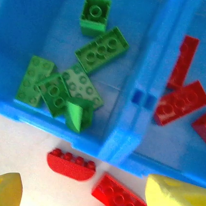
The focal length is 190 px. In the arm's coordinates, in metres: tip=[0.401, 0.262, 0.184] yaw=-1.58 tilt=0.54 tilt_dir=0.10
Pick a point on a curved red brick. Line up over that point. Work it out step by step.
Curved red brick: pixel (70, 165)
Going straight down, the gripper lands at: (89, 153)
Gap right in the picture ≈ -0.024 m
Gap up in the picture ≈ -0.017 m
Picture right, in the arm's axes = (cos(yaw), sin(yaw)) = (cos(-1.58), sin(-1.58)) = (-0.009, -1.000)
Picture up, in the arm's axes = (-sin(yaw), cos(yaw)) = (1.000, -0.009)
Move = gap right * picture right + gap up * picture up = -0.024 * (-0.009, -1.000) + (-0.017) * (1.000, -0.009) = (-0.017, 0.024) m
Target = tip + move = (0.401, 0.262) + (-0.017, 0.024) = (0.384, 0.286) m
Distance to move = sqrt((-0.017)^2 + 0.024^2) = 0.029 m
Lined up before moving (within 0.02 m)? 0.029 >= 0.02, so no
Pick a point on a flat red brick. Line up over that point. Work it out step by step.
Flat red brick: pixel (119, 199)
Going straight down, the gripper lands at: (89, 153)
Gap right in the picture ≈ 0.036 m
Gap up in the picture ≈ -0.061 m
Picture right, in the arm's axes = (cos(yaw), sin(yaw)) = (cos(-1.58), sin(-1.58)) = (-0.009, -1.000)
Picture up, in the arm's axes = (-sin(yaw), cos(yaw)) = (1.000, -0.009)
Move = gap right * picture right + gap up * picture up = 0.036 * (-0.009, -1.000) + (-0.061) * (1.000, -0.009) = (-0.061, -0.035) m
Target = tip + move = (0.401, 0.262) + (-0.061, -0.035) = (0.340, 0.227) m
Distance to move = sqrt((-0.061)^2 + (-0.035)^2) = 0.070 m
Lined up before moving (within 0.02 m)? 0.070 >= 0.02, so no
